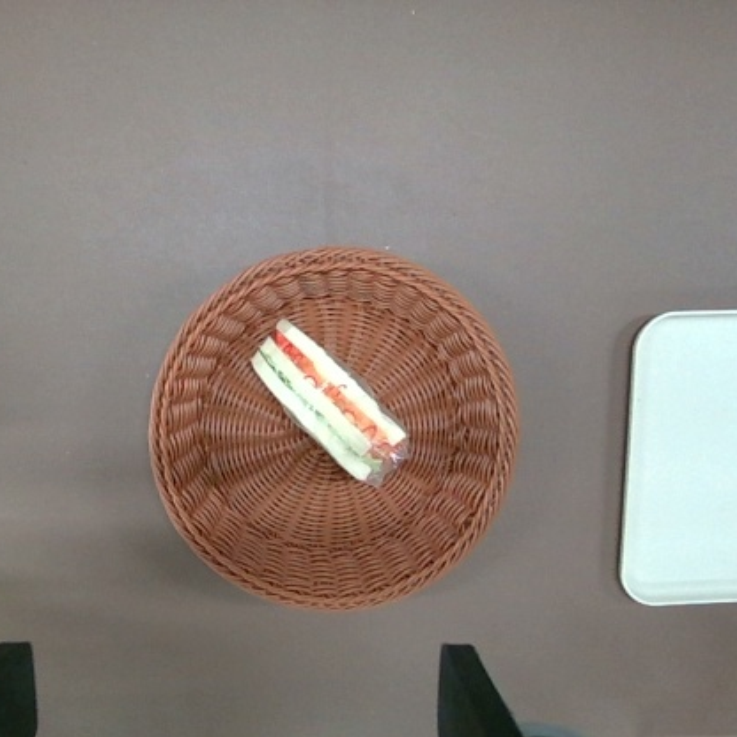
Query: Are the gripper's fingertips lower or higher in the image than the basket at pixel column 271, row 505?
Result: lower
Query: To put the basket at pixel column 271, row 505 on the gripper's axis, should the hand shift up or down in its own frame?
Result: down
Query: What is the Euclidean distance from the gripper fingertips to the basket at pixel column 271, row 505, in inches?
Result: around 17.1in
